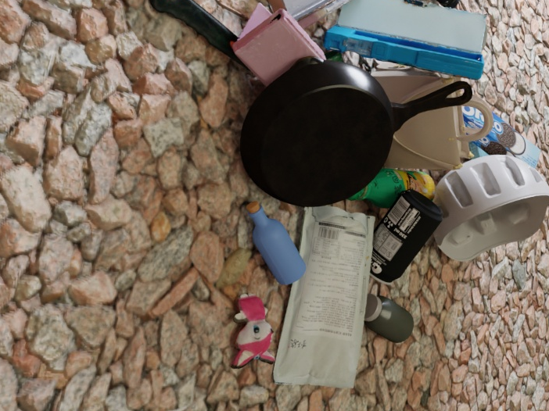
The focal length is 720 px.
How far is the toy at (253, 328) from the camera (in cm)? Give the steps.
Opposite edges: (243, 294), (243, 367)
Physical span ≈ 10.0 cm
Span in pixels = 367 - 294 = 73 px
Distance = focal length * physical span / span in pixels = 720 * 10.0 / 73 = 98.6 cm
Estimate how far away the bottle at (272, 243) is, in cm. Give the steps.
Opposite edges: (249, 203), (297, 281)
Physical span ≈ 12.9 cm
Span in pixels = sqrt((297 - 249)^2 + (281 - 203)^2) = 92 px
Distance = focal length * physical span / span in pixels = 720 * 12.9 / 92 = 101.0 cm
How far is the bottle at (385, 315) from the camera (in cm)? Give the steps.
Opposite edges: (365, 307), (412, 331)
Physical span ≈ 8.8 cm
Span in pixels = sqrt((412 - 365)^2 + (331 - 307)^2) = 53 px
Distance = focal length * physical span / span in pixels = 720 * 8.8 / 53 = 119.5 cm
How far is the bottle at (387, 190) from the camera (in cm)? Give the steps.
Opposite edges: (359, 190), (433, 197)
Physical span ≈ 12.5 cm
Span in pixels = sqrt((433 - 359)^2 + (197 - 190)^2) = 74 px
Distance = focal length * physical span / span in pixels = 720 * 12.5 / 74 = 121.6 cm
